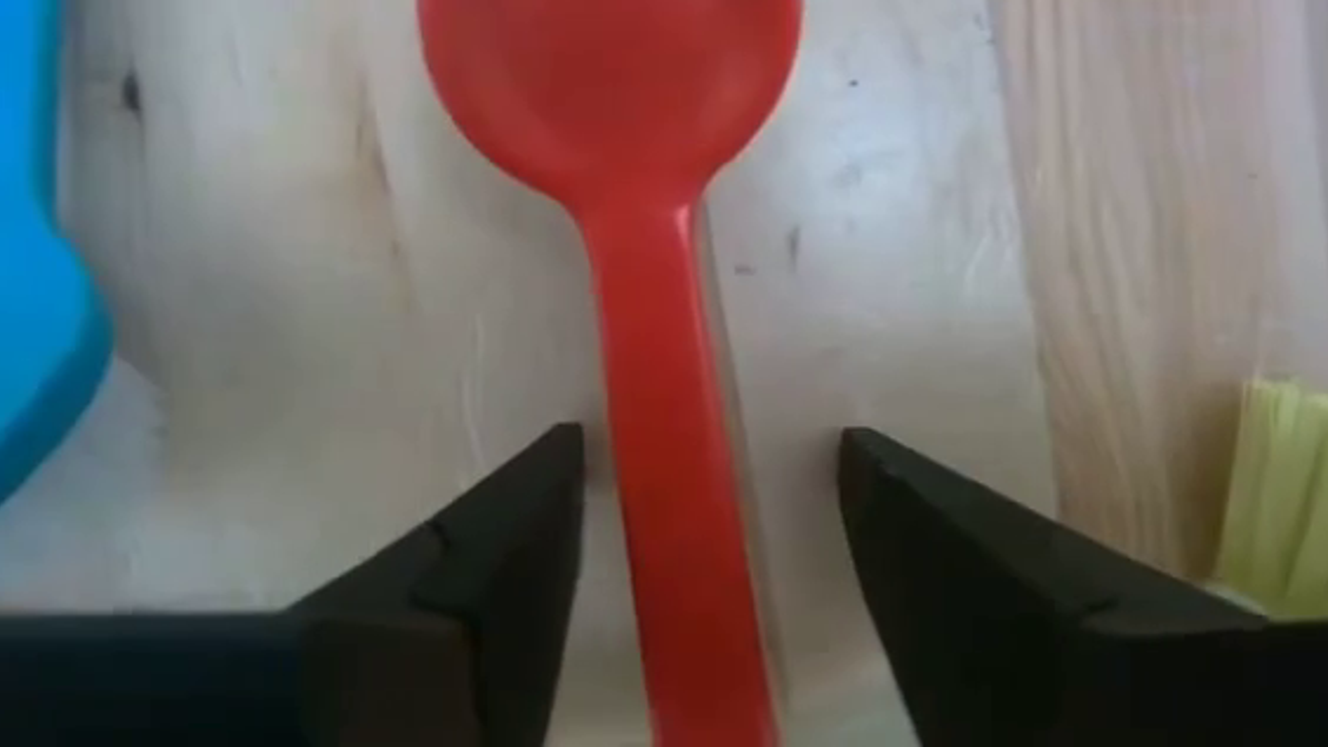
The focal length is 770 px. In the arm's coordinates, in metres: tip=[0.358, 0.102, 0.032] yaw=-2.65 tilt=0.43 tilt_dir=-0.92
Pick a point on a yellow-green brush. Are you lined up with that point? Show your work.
Yellow-green brush: at (1312, 491)
Going straight down, the gripper lands at: (719, 455)
Gap right in the image ≈ 0.077 m
Gap up in the image ≈ -0.004 m
Image right, in the arm's axes = (cos(yaw), sin(yaw)) = (cos(-2.65), sin(-2.65)) = (-0.882, -0.472)
Image up, in the arm's axes = (-sin(yaw), cos(yaw)) = (0.472, -0.882)
Move = gap right × image right + gap up × image up = 0.077 × (-0.882, -0.472) + (-0.004) × (0.472, -0.882) = (-0.070, -0.033) m
Target = tip + move = (0.358, 0.102) + (-0.070, -0.033) = (0.288, 0.069) m
Distance to move = √((-0.070)² + (-0.033)²) = 0.077 m
Lined up (within 0.02 m)? 0.077 ≥ 0.02, so no
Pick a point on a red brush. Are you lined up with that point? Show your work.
Red brush: at (665, 373)
Going straight down, the gripper lands at: (719, 455)
Gap right in the image ≈ -0.007 m
Gap up in the image ≈ 0.012 m
Image right, in the arm's axes = (cos(yaw), sin(yaw)) = (cos(-2.65), sin(-2.65)) = (-0.882, -0.472)
Image up, in the arm's axes = (-sin(yaw), cos(yaw)) = (0.472, -0.882)
Move = gap right × image right + gap up × image up = -0.007 × (-0.882, -0.472) + 0.012 × (0.472, -0.882) = (0.012, -0.007) m
Target = tip + move = (0.358, 0.102) + (0.012, -0.007) = (0.370, 0.095) m
Distance to move = √(0.012² + (-0.007)²) = 0.014 m
Lined up (within 0.02 m)? 0.014 < 0.02, so yes
